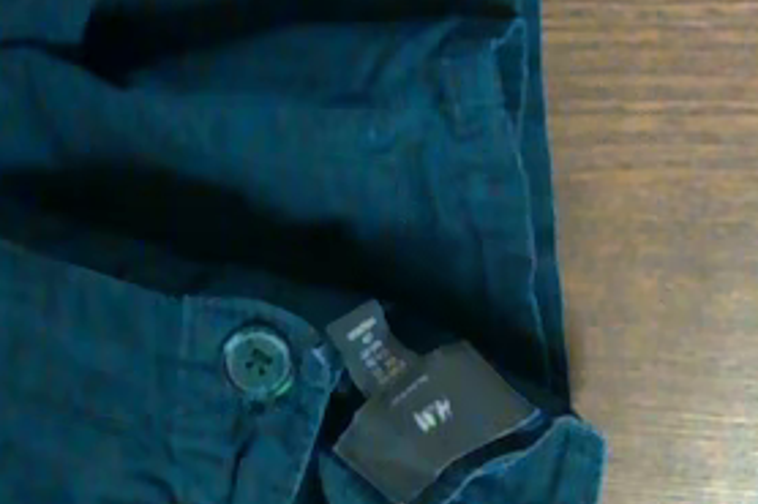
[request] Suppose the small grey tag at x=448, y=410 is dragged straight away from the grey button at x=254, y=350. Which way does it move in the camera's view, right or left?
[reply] right
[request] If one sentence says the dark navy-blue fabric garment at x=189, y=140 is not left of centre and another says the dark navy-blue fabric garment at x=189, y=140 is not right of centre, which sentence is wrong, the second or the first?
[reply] the first
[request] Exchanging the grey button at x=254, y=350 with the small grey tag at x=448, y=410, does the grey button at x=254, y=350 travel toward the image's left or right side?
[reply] right
